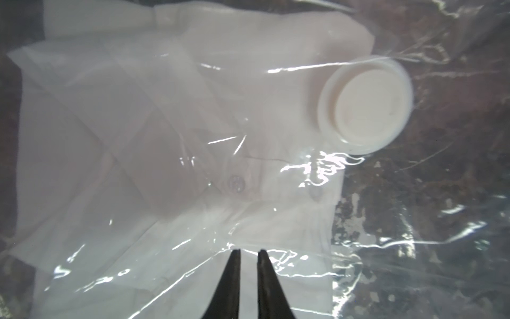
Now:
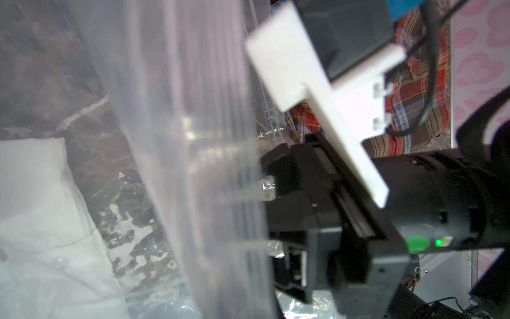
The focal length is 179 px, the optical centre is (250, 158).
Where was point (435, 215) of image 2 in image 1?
moved
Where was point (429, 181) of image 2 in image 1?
moved
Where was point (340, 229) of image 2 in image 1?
moved
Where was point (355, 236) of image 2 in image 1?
moved
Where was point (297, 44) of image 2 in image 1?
moved
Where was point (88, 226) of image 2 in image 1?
[330, 213]
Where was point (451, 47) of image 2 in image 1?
out of view
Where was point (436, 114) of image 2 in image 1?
out of view
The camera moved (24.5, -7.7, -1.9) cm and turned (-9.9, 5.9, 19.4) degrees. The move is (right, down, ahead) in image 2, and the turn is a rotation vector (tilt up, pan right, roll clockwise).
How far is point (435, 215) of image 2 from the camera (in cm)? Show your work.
Same point in image 1: it moved, so can't triangulate
Depth by eye ≈ 8.8 cm
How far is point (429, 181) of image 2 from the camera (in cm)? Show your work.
Same point in image 1: it moved, so can't triangulate
Depth by eye ≈ 9.8 cm
